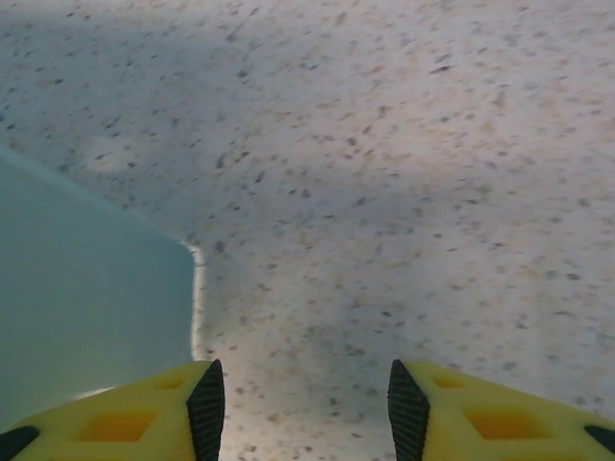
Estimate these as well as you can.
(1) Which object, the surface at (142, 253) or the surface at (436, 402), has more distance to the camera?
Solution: the surface at (142, 253)
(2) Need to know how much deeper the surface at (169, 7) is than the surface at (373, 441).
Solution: ~4.5 cm
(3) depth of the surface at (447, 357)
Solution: ~13.3 cm
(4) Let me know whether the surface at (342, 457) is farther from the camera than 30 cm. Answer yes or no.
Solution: no
